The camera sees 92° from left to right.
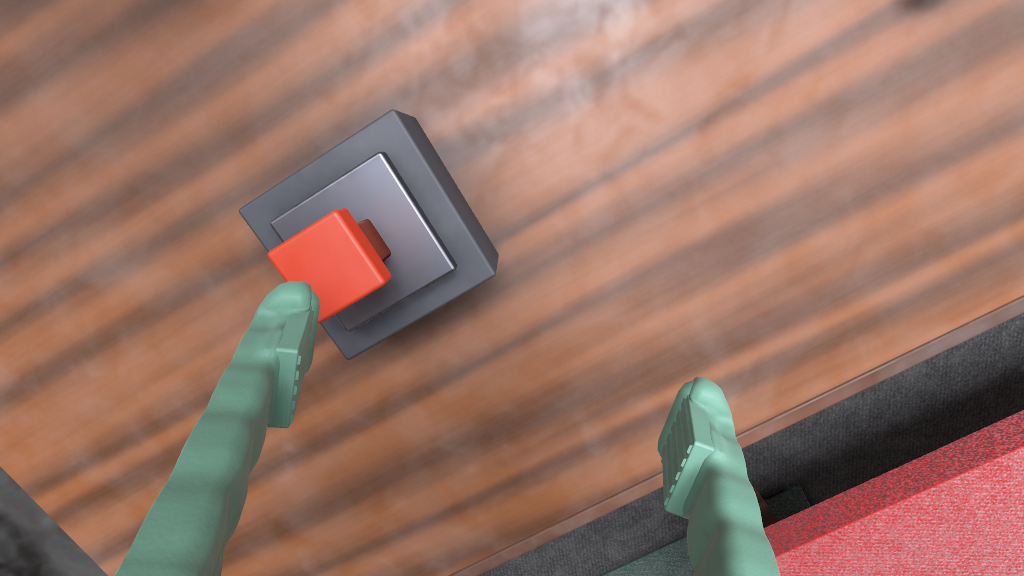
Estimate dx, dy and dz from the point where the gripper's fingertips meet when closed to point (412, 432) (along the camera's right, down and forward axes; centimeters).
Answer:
(-6.6, 7.5, 18.0)

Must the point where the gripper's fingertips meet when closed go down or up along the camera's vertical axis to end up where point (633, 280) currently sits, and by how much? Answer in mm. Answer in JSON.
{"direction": "up", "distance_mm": 34}

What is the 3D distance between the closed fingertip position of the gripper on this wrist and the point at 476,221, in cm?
14.7

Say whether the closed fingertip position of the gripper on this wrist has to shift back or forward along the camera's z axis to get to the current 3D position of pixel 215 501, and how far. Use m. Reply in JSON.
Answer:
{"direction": "back", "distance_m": 0.091}

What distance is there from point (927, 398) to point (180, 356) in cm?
150.3

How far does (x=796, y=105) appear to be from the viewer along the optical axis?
29.5 cm

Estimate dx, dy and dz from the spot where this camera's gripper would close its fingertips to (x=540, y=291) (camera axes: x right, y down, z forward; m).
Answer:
(0.024, -0.027, 0.152)

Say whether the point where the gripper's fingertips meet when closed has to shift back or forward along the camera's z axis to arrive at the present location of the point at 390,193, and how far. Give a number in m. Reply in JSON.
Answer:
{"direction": "forward", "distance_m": 0.071}

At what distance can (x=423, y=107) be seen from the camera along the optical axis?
0.972ft

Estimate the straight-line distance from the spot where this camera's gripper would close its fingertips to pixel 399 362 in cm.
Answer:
18.2

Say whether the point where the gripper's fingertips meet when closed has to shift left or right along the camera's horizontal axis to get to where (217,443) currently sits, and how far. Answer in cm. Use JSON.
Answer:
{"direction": "left", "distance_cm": 5.1}

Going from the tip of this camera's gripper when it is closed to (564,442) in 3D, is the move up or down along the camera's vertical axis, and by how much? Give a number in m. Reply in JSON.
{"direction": "down", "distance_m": 0.083}

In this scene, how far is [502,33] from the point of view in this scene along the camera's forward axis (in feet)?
0.937

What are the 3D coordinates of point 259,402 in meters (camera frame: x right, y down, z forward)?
(-0.057, 0.026, 0.112)

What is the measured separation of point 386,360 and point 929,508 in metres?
0.932

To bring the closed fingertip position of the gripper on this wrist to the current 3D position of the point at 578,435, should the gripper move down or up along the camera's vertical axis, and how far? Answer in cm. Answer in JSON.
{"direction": "down", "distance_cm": 7.7}

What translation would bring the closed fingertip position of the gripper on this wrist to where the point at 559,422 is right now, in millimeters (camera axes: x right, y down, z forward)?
(39, 67, 177)

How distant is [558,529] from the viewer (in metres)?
0.375

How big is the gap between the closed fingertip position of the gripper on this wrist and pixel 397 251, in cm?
10.7

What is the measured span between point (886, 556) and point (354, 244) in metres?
1.030
